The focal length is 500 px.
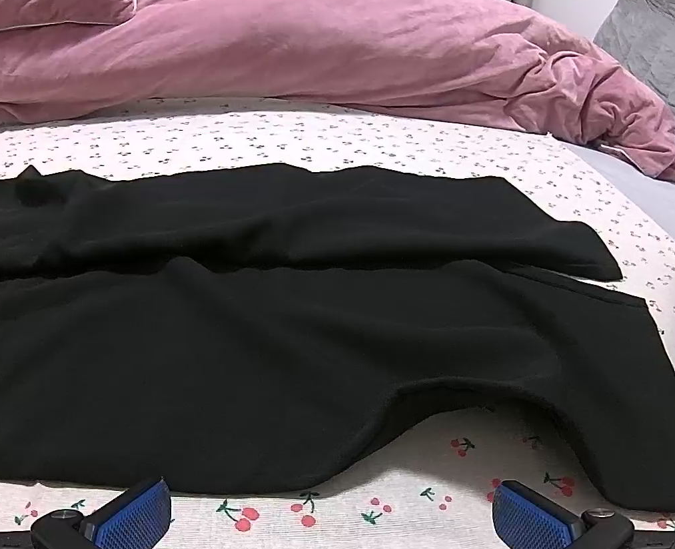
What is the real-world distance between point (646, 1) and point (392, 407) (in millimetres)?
1696

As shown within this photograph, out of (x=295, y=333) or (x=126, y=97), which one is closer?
(x=295, y=333)

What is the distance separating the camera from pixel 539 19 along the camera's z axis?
0.783 metres

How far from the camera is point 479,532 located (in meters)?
0.174

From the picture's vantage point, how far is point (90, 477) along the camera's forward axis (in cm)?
17.4

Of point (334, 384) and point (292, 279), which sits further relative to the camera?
point (292, 279)

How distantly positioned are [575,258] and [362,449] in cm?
26.2

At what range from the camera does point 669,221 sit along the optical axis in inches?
21.58

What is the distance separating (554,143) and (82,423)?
76.9 centimetres

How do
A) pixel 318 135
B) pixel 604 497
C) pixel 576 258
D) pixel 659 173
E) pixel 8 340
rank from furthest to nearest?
1. pixel 659 173
2. pixel 318 135
3. pixel 576 258
4. pixel 8 340
5. pixel 604 497

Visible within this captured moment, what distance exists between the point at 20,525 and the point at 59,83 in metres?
0.615

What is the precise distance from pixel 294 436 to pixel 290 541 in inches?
1.94

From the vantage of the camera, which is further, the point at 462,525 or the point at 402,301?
the point at 402,301

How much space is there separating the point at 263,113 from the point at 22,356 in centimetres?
51.7

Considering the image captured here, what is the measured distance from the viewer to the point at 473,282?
0.324m

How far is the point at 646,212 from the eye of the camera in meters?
0.557

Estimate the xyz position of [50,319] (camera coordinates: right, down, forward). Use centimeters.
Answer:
(-16.5, 1.9, 24.9)

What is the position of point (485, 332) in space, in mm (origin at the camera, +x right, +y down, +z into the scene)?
(79, 29, 254)

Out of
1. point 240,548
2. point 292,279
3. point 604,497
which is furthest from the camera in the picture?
point 292,279

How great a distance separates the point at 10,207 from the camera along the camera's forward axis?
0.363 metres

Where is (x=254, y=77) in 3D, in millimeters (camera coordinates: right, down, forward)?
(-114, -279, 648)

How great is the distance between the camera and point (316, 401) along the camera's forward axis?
22.0 cm

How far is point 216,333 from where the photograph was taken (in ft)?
0.824
